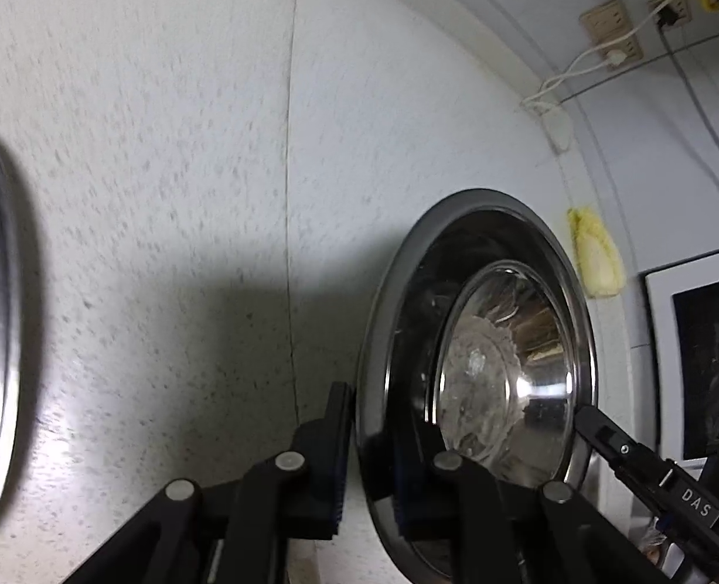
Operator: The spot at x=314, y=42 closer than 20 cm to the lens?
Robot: No
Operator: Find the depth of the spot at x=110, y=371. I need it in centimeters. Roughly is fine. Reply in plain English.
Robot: From where the picture was taken, the spot at x=110, y=371 is about 12 cm away.
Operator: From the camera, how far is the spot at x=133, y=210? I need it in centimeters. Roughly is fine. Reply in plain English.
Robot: The spot at x=133, y=210 sits 14 cm from the camera.
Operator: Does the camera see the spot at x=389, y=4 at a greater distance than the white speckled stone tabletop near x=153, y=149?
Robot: Yes
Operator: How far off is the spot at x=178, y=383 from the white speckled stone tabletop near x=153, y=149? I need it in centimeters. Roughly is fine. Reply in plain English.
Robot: The real-world distance between the white speckled stone tabletop near x=153, y=149 and the spot at x=178, y=383 is approximately 11 cm.
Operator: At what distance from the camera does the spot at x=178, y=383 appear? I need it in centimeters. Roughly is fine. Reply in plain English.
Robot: The spot at x=178, y=383 sits 14 cm from the camera.
